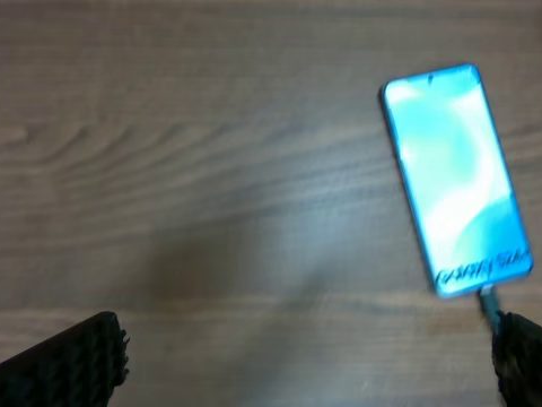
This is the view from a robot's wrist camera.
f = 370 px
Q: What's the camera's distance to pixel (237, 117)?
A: Around 26.3 cm
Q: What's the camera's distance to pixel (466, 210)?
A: Around 24.9 cm
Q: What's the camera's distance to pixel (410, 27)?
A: Around 26.9 cm
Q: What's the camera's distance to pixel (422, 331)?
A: Around 25.0 cm
